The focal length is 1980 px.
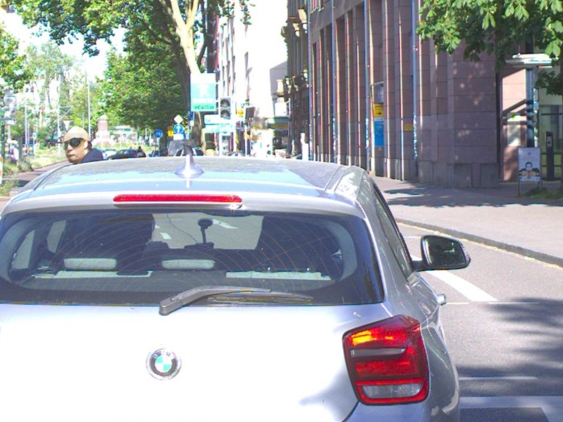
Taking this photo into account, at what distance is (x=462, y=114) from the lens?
62.5 meters

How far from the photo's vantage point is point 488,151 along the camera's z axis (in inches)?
2314

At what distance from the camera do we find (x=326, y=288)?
6291 mm

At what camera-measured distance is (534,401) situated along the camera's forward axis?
11476 mm

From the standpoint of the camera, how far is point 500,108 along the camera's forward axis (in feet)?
192

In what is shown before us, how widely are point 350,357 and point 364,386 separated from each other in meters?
0.10

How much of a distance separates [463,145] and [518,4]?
78.2ft

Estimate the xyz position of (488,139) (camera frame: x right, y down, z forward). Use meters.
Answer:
(6.12, -2.10, 58.71)

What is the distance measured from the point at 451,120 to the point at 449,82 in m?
1.20

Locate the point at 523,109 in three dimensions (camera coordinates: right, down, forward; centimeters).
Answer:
(812, -338, 6627)

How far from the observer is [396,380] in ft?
19.4

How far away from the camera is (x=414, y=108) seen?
75660mm

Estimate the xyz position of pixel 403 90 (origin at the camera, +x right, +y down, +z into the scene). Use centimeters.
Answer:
(466, -460, 7578)

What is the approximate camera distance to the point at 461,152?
62518mm

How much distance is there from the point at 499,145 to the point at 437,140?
26.1 feet

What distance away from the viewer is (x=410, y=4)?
75.4 m
